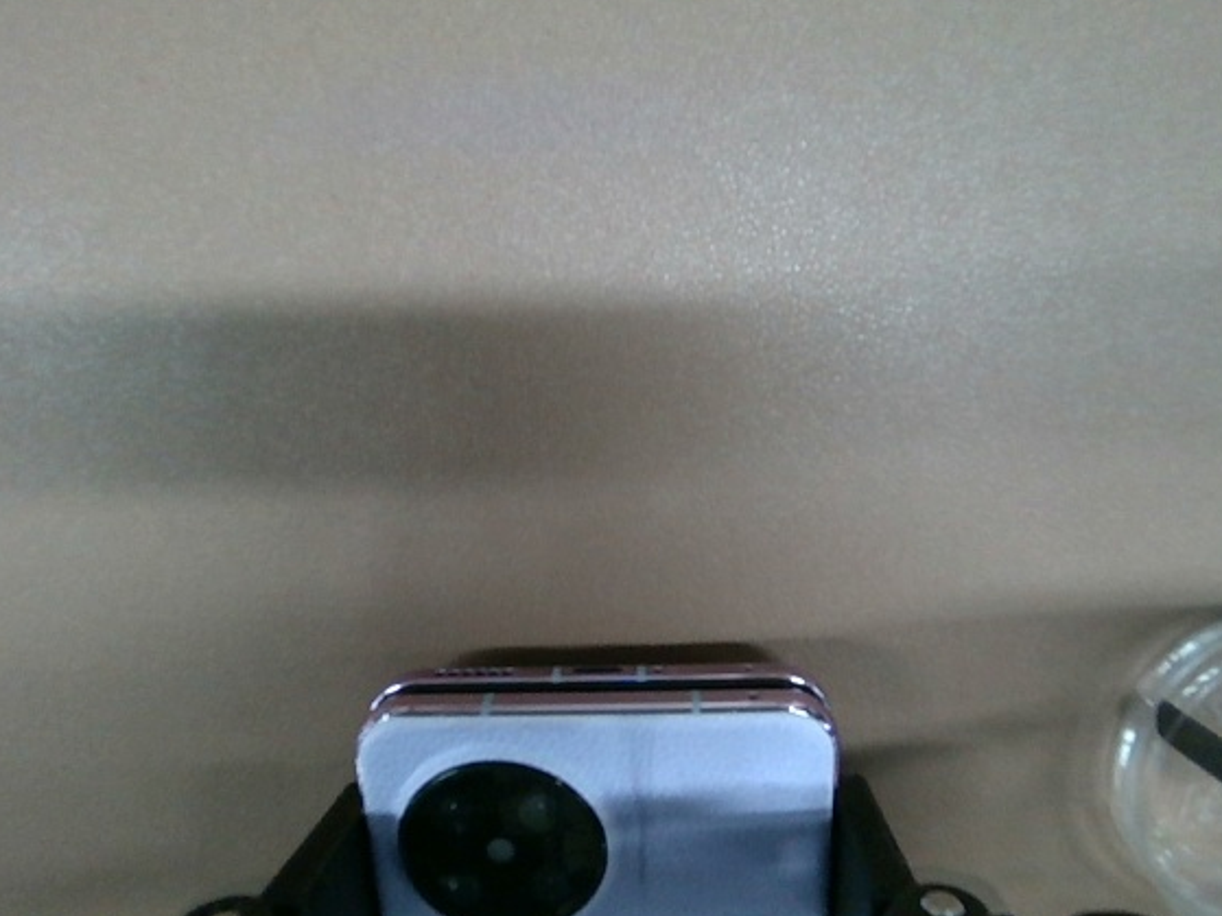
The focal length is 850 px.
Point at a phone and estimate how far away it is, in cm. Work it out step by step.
Pixel: (597, 831)
Edges: (372, 836), (829, 836)
Apparent span = 829 − 372 = 457 px
Real span ≈ 7.0 cm
Distance = focal length × real span / apparent span = 850 × 7.0 / 457 = 13.0 cm
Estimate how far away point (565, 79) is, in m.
0.126
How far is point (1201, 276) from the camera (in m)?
0.135
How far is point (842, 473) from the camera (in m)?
0.139
